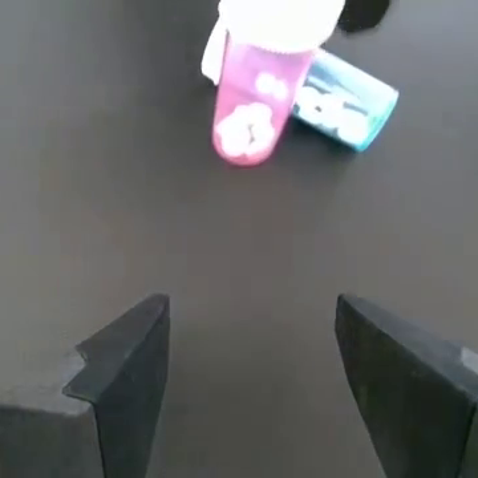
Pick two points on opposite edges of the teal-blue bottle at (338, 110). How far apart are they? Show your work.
Real size: about 2.5 cm
Edges: (325, 135), (361, 70)
Size in pixels = sqrt((361 - 325)^2 + (135 - 70)^2) = 74 px
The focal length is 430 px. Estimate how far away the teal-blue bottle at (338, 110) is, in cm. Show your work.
Distance = focal length * real size / size in pixels = 430 * 2.5 / 74 = 14.5 cm
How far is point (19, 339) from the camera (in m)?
0.12
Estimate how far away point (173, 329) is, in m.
0.13
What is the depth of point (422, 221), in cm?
14.9
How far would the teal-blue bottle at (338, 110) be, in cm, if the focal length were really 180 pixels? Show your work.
Distance = focal length * real size / size in pixels = 180 * 2.5 / 74 = 6.1 cm
